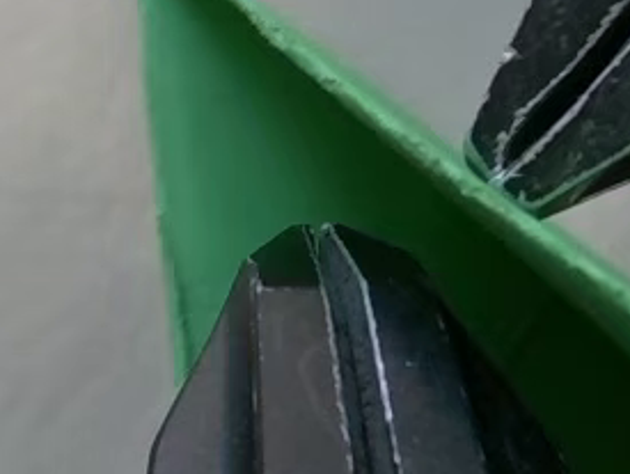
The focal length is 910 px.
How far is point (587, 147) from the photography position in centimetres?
7.5

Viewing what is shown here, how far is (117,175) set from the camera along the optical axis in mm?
105

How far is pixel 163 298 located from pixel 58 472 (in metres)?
0.021

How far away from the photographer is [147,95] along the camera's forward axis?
109mm

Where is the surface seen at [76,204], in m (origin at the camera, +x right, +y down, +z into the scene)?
(-0.027, -0.004, 0.102)

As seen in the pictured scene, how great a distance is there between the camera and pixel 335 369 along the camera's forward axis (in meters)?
0.069

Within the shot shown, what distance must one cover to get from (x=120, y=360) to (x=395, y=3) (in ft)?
0.197

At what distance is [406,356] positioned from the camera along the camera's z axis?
71 mm

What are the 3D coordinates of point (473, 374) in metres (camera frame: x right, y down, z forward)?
(0.012, 0.011, 0.073)

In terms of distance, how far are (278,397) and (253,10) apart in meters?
0.065

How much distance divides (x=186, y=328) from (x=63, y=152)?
0.084 ft

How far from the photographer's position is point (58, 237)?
0.100 metres

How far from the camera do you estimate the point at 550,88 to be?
0.077 m

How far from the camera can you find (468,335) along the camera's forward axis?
78mm

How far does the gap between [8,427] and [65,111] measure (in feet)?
0.124

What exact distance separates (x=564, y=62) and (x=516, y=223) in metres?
0.015

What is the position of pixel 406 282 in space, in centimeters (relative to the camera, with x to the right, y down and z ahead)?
(0.8, 0.4, 8.1)

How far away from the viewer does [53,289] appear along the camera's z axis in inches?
3.84
